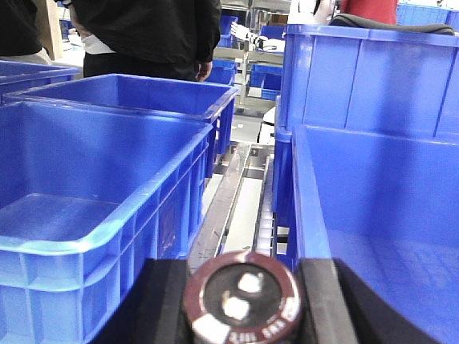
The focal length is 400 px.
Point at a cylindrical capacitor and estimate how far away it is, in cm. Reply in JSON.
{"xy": [241, 298], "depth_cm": 9.2}
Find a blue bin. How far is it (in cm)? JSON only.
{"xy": [95, 192], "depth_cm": 66.2}
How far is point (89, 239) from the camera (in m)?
0.243
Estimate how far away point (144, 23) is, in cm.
113.3
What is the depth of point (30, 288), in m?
0.238
